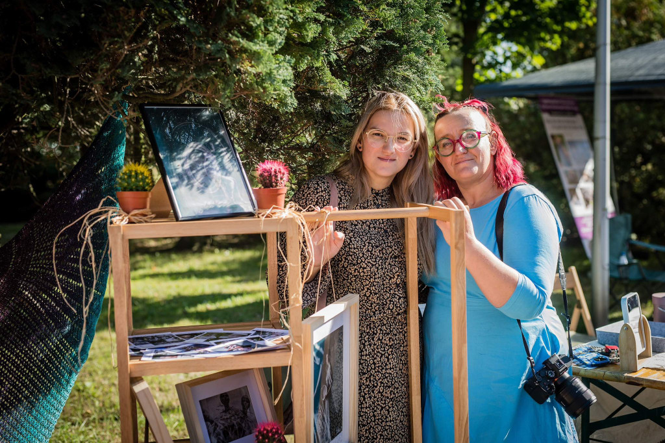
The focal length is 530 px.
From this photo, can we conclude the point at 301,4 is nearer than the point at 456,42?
Yes

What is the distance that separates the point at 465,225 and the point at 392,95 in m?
0.64

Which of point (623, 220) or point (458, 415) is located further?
point (623, 220)

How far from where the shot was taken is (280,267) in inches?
79.4

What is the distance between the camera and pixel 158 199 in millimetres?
1656

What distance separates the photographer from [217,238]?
1317cm

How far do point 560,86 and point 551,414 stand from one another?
19.4 ft

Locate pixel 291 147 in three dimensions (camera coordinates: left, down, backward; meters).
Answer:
(0.19, -0.34, -2.48)

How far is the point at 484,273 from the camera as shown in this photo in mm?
1801

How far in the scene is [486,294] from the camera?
6.02 ft

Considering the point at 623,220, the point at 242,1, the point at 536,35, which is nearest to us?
the point at 242,1

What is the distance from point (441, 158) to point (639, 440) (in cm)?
220

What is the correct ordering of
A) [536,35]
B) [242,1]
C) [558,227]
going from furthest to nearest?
[536,35]
[558,227]
[242,1]

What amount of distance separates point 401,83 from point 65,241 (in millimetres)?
1493

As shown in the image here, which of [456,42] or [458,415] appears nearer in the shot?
[458,415]

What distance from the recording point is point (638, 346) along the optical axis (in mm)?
2457

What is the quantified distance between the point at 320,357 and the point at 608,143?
14.3 feet

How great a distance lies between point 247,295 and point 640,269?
5147mm

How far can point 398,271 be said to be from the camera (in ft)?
6.85

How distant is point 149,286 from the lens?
27.5ft

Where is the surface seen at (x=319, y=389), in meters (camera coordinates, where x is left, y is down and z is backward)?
(0.04, 0.54, -1.71)

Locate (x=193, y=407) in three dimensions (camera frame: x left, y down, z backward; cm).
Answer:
(44, 60, -170)

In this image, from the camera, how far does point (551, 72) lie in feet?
25.1
